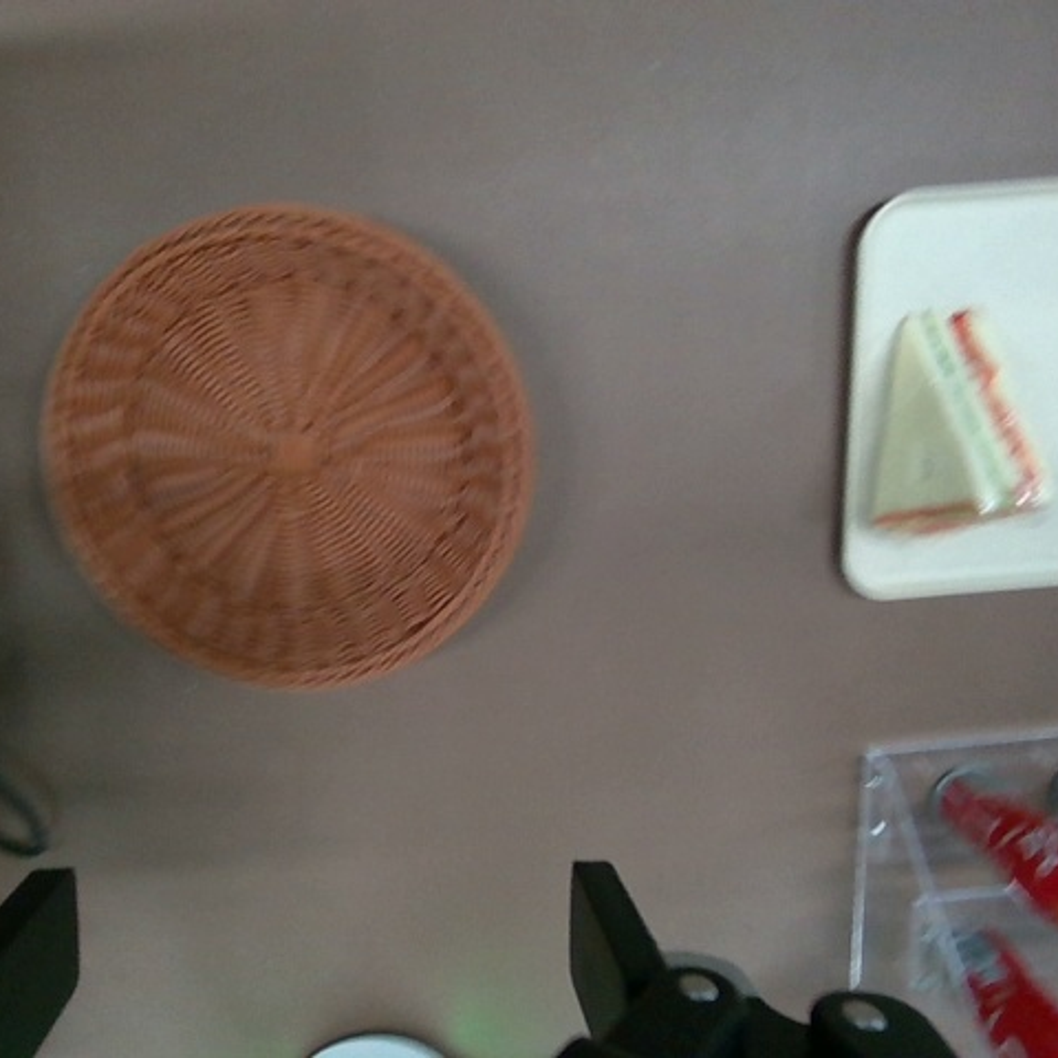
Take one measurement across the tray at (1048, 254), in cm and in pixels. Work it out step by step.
Actual size ~ 26.8 cm
Edges: (995, 184), (995, 589)
Size in the image = 589 - 184 = 405 px
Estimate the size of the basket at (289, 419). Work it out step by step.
Actual size ~ 29.5 cm
Edges: (84, 308), (495, 582)
Size in the image = sqrt((495 - 84)**2 + (582 - 308)**2) = 494 px
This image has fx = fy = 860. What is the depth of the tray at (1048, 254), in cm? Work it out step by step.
Distance = focal length * actual size / size in the image = 860 * 26.8 / 405 = 56.9 cm
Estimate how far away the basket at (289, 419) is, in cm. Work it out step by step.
Distance = focal length * actual size / size in the image = 860 * 29.5 / 494 = 51.4 cm
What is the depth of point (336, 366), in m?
0.545
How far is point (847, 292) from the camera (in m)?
0.546
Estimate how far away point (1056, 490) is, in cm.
58.0
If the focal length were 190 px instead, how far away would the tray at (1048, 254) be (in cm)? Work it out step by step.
Distance = focal length * actual size / size in the image = 190 * 26.8 / 405 = 12.6 cm
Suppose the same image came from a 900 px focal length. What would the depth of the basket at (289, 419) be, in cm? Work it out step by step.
Distance = focal length * actual size / size in the image = 900 * 29.5 / 494 = 53.7 cm
